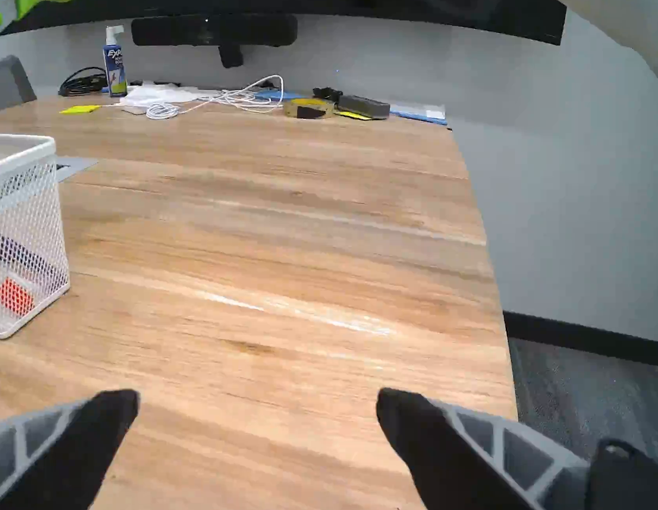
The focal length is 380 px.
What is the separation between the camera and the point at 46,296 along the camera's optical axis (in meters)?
0.231

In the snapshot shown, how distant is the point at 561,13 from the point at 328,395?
1.030 m

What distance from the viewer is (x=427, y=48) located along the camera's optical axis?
1046 mm

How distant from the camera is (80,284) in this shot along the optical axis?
261 mm

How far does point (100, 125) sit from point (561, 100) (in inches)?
45.31

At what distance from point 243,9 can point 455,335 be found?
3.299ft

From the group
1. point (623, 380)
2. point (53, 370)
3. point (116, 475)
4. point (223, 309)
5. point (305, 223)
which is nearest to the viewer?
point (116, 475)

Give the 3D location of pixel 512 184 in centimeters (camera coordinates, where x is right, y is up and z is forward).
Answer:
(54.8, 21.2, 119.1)

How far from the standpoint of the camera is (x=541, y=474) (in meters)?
0.072

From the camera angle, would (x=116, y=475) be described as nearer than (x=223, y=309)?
Yes

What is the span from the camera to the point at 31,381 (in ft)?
0.589

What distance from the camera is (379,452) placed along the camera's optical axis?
181 mm

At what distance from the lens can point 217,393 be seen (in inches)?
7.72

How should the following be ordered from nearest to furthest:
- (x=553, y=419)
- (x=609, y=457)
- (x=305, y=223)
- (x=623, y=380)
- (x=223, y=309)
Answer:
1. (x=609, y=457)
2. (x=223, y=309)
3. (x=305, y=223)
4. (x=553, y=419)
5. (x=623, y=380)

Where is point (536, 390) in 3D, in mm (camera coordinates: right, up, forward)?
(692, -435, 1251)

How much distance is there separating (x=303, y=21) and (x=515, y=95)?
610 mm

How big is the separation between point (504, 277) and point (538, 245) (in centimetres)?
15.2

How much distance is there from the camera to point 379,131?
0.767 metres

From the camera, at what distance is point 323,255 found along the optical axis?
1.109 ft

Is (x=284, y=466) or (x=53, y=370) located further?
(x=53, y=370)

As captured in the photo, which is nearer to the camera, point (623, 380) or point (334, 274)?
point (334, 274)

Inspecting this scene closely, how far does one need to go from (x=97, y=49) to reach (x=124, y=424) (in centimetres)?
146.7

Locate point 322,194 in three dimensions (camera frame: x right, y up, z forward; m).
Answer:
(-0.005, 0.072, 0.460)
